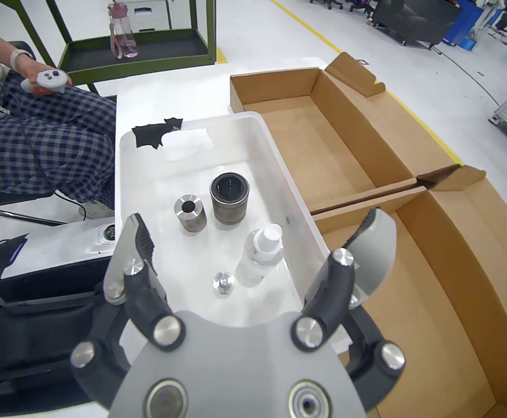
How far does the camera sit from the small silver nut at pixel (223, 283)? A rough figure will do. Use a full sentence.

The estimated depth of the small silver nut at pixel (223, 283) from the camera is 8 in.

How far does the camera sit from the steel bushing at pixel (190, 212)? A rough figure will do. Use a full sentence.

The estimated depth of the steel bushing at pixel (190, 212) from the camera is 10 in.

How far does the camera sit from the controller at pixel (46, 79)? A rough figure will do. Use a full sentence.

The estimated depth of the controller at pixel (46, 79) from the camera is 17 in.

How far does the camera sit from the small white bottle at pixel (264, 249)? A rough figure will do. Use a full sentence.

The estimated depth of the small white bottle at pixel (264, 249) from the camera is 6 in.

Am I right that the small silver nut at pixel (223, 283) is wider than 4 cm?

No

